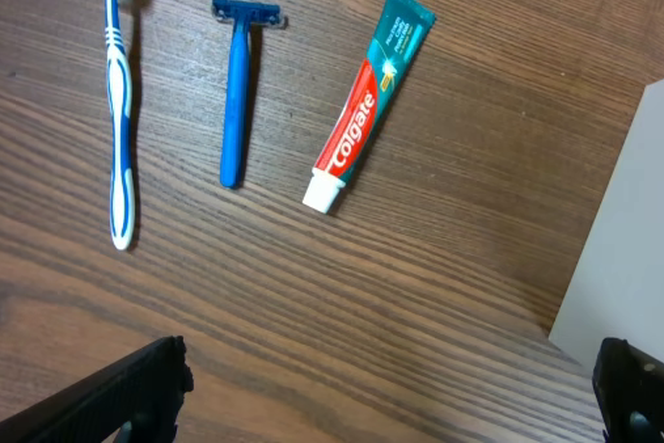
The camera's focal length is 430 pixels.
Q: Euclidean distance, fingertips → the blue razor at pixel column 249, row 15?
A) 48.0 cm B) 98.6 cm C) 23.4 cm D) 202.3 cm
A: C) 23.4 cm
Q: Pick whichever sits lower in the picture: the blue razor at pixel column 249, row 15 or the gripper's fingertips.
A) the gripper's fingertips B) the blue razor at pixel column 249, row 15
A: A) the gripper's fingertips
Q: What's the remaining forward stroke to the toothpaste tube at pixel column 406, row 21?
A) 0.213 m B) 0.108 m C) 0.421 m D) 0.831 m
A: A) 0.213 m
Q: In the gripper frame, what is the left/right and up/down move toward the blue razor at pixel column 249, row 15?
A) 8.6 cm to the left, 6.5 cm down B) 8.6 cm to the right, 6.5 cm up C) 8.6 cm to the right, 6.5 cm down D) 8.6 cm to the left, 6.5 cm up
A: D) 8.6 cm to the left, 6.5 cm up
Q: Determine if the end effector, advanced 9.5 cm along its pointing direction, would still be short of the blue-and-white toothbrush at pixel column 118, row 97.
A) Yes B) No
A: A) Yes
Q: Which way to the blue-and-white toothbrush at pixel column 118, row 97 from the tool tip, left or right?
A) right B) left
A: B) left
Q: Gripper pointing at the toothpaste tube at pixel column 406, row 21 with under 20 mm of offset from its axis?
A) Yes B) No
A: B) No
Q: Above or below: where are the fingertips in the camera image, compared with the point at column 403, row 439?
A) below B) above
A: B) above
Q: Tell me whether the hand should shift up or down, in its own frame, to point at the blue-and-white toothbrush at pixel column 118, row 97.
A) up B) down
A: A) up
